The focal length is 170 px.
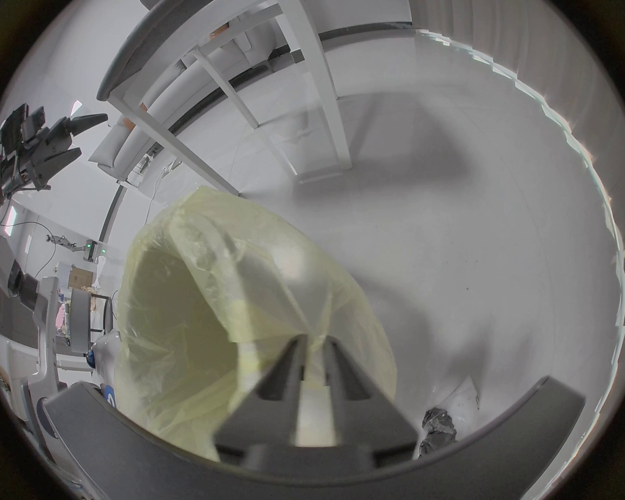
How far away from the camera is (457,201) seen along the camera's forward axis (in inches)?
10.24

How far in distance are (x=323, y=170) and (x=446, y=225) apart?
0.972 ft

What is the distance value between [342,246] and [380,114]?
417 millimetres

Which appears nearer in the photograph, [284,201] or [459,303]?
[459,303]

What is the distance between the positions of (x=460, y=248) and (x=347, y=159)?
28.8 cm

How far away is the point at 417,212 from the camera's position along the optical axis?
0.934ft

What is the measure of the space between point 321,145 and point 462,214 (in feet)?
1.245

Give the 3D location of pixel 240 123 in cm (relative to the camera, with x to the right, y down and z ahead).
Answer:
(-34.6, -61.2, 66.5)

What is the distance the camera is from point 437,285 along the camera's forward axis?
23.9 cm

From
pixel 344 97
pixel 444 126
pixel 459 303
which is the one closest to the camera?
pixel 459 303

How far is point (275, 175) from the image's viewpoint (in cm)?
44.2

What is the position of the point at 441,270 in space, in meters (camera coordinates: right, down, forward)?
(0.221, 0.035, 0.243)

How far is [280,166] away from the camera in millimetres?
449

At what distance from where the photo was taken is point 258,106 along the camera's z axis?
673 mm

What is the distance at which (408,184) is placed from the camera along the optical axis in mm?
306

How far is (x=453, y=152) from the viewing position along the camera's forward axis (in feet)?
0.939

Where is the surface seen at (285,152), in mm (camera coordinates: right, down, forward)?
(-79, -293, 462)

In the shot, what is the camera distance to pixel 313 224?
1.162ft

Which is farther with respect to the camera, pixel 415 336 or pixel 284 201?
pixel 284 201

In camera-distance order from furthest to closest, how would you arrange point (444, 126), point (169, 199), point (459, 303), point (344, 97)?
1. point (169, 199)
2. point (344, 97)
3. point (444, 126)
4. point (459, 303)

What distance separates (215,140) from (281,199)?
0.683 m

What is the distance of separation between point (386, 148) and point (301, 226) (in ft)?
0.920
